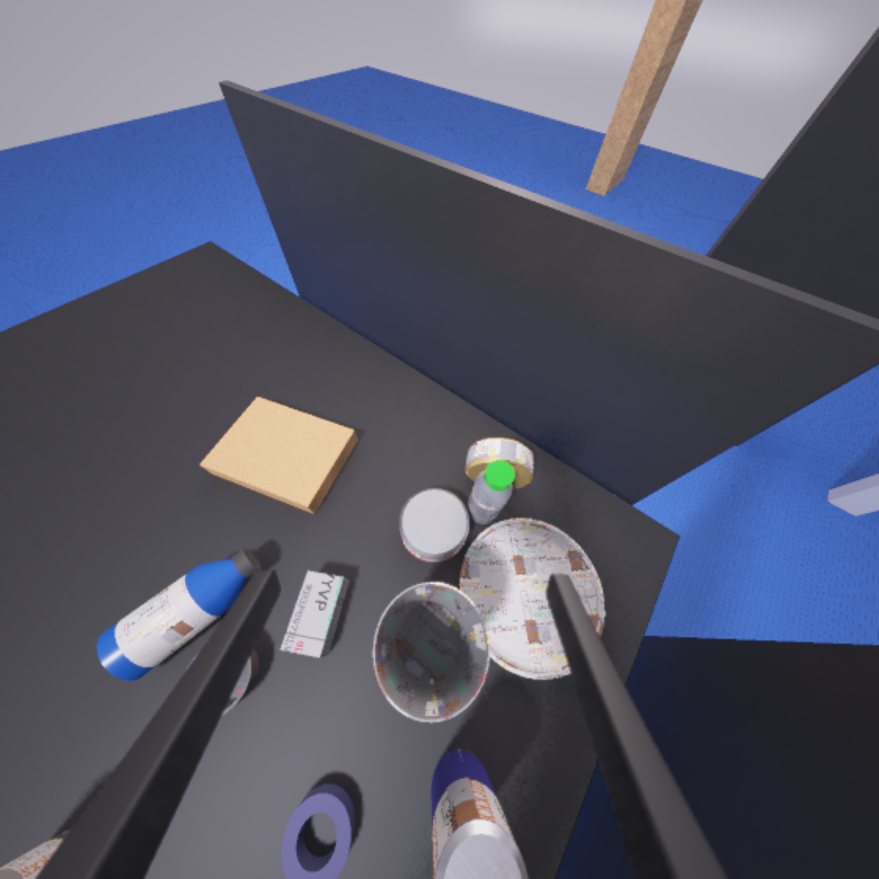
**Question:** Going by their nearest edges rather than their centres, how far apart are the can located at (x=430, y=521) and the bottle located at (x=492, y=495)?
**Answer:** 0.7 cm

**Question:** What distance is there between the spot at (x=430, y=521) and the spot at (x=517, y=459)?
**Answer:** 12.6 cm

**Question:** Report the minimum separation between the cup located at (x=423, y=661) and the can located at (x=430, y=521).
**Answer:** 4.2 cm

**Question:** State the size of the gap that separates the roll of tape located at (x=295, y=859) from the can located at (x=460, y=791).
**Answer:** 6.7 cm

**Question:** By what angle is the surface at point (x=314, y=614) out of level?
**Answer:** 0 degrees

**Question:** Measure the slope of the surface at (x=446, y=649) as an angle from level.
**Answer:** 0 degrees

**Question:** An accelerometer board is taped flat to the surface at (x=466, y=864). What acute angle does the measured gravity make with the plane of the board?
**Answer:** 90 degrees

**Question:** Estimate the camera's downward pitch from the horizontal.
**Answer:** 59 degrees

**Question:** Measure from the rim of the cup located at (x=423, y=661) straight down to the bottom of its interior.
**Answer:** 12.6 cm

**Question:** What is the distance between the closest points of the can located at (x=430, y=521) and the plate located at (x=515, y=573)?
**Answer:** 0.8 cm

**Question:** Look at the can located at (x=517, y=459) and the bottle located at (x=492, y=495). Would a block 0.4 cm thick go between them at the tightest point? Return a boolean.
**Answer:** true

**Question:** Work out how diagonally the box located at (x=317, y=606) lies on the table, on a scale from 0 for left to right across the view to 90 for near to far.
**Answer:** 81 degrees

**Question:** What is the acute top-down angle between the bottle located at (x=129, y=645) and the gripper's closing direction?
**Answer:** 43 degrees

